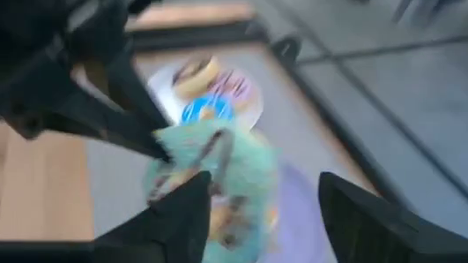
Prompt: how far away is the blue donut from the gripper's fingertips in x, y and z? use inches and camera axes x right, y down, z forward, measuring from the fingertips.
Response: (-1.5, -3.1, 12.8)

